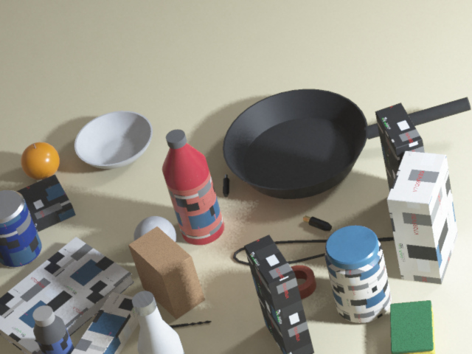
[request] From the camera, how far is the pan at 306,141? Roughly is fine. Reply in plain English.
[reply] 2.7 meters, roughly.
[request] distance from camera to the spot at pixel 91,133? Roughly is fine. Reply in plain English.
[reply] It's roughly 2.8 meters from the lens.
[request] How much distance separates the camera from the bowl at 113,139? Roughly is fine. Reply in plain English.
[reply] Approximately 2.8 meters.
